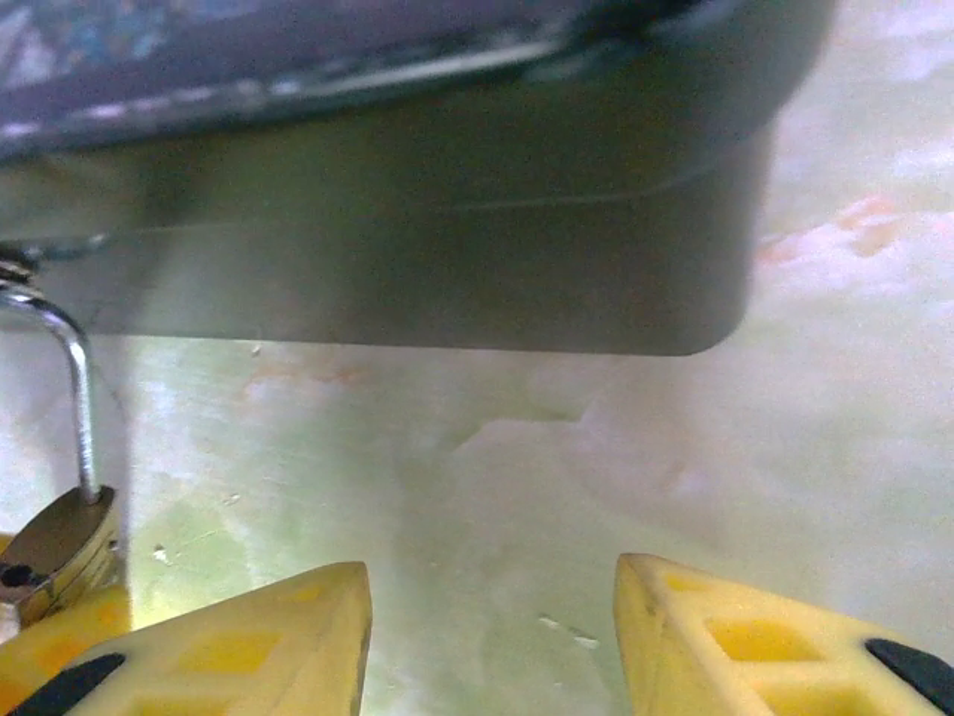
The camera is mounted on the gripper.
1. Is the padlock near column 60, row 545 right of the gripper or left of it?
Left.
